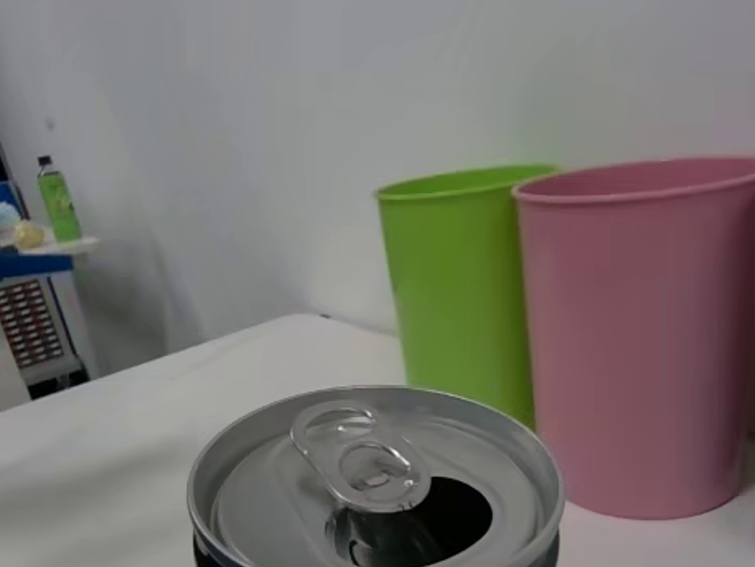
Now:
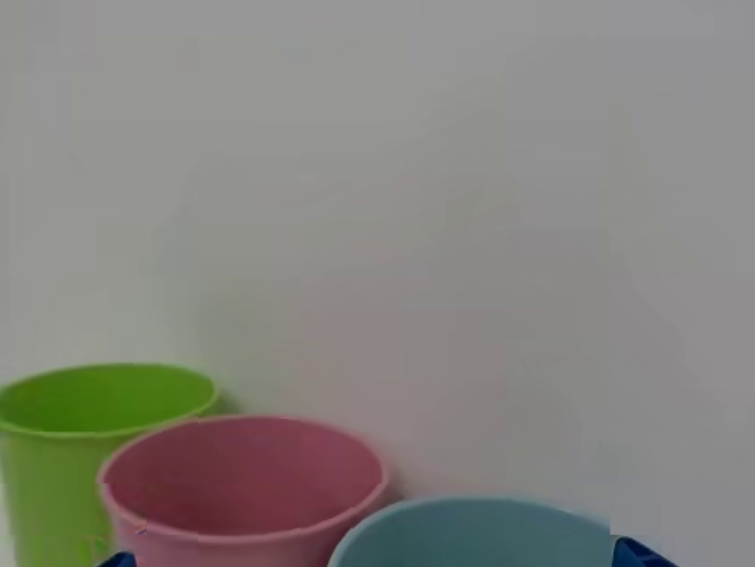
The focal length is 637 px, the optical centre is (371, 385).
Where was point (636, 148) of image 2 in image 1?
out of view
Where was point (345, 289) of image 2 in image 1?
[697, 16]
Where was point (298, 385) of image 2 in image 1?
[640, 139]
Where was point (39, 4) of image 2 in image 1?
out of view
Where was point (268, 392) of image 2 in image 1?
[604, 158]
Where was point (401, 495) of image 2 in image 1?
out of view
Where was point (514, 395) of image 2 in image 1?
out of view
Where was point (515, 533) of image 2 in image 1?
out of view
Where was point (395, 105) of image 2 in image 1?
out of view
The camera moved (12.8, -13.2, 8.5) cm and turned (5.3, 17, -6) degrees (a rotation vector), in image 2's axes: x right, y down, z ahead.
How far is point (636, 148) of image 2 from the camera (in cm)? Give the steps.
Match in image 1: out of view, so can't triangulate
Depth by eye ~ 29.5 cm
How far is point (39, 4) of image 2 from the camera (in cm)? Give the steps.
Match in image 1: out of view, so can't triangulate
Depth by eye ~ 59.4 cm
